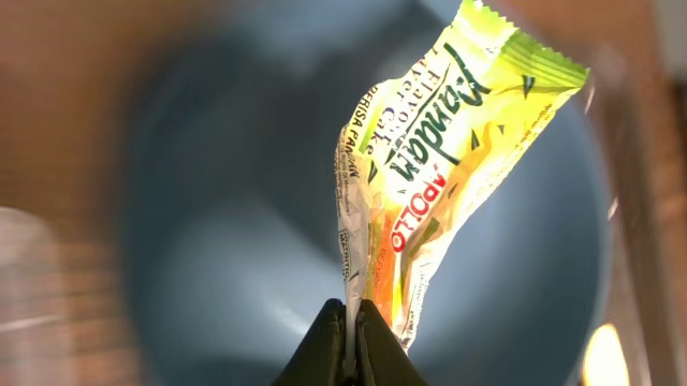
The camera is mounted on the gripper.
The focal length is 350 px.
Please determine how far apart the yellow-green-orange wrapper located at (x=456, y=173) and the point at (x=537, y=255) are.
Roughly 0.105 m in a straight line.
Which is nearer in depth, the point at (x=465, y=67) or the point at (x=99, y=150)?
Looks like the point at (x=465, y=67).
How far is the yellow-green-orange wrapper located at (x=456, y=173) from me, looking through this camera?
About 0.105 m from the camera.
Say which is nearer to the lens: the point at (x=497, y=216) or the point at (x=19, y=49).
Should be the point at (x=19, y=49).
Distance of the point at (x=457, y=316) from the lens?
It's roughly 0.186 m from the lens.
